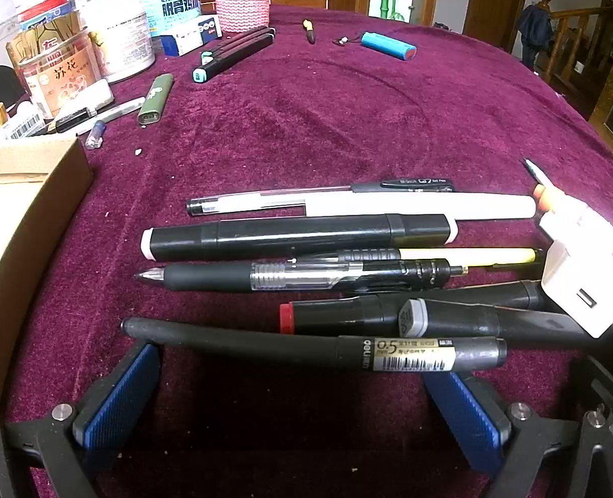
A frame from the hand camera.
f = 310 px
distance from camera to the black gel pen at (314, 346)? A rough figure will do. Around 9 centimeters
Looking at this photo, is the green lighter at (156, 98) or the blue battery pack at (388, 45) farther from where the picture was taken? The blue battery pack
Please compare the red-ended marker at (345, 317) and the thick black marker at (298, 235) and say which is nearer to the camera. The red-ended marker
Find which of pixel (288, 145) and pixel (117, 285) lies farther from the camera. Pixel (288, 145)
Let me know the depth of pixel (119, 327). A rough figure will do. Around 11 centimeters
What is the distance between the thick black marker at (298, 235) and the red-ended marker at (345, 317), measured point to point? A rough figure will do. Around 4 centimeters
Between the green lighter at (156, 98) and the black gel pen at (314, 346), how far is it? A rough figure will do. Around 24 centimeters
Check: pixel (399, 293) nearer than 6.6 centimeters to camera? No
